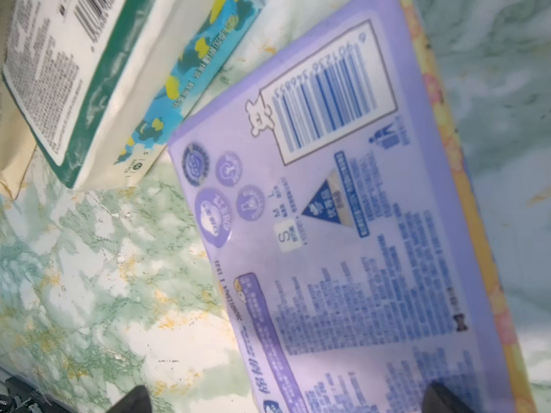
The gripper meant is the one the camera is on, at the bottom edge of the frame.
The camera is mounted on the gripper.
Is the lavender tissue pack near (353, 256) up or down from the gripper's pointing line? Go up.
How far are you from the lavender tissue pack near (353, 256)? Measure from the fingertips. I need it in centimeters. Around 5.2 cm, I'd say.
